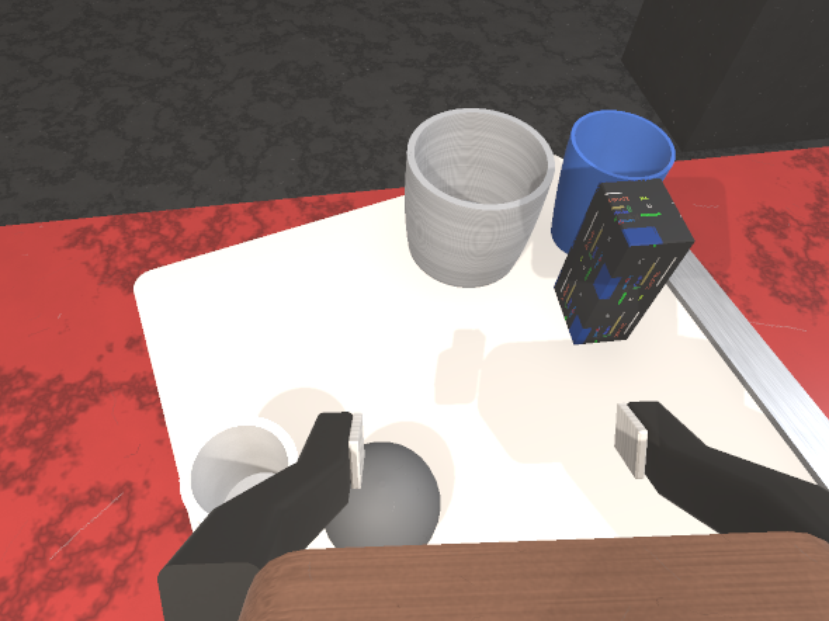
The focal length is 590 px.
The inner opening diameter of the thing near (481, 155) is 80mm.
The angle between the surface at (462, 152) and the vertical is 2°.
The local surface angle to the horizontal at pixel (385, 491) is 7°.
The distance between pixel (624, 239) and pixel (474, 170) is 144mm.
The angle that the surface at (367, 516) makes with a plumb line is 60°.
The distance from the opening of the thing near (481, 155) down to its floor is 75mm.
